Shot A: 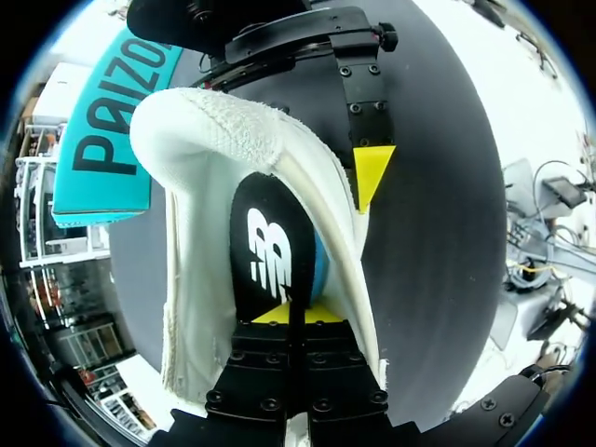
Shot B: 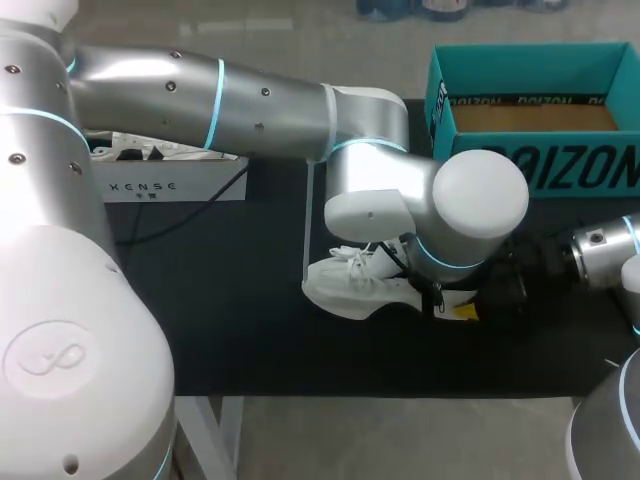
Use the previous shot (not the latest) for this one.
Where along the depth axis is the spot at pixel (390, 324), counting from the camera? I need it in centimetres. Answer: 12.1 cm
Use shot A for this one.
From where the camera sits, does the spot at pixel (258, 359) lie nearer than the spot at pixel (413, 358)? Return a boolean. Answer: true
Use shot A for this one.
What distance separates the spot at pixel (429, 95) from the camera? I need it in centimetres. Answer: 9.9 cm
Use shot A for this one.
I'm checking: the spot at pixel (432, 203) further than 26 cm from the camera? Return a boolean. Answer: false
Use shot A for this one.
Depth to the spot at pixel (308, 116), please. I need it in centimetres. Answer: 13.4 cm
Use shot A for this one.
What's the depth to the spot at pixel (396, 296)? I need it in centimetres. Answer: 12.0 cm
